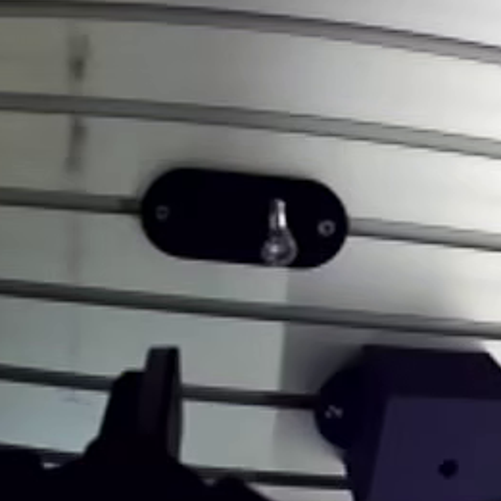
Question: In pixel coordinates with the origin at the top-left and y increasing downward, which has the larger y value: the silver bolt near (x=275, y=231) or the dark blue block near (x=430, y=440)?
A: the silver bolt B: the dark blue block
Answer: B

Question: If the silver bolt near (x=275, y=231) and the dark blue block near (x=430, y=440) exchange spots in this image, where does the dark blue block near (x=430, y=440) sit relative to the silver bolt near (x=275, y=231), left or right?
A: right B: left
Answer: B

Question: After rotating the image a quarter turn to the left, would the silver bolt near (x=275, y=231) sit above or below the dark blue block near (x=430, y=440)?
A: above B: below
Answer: B

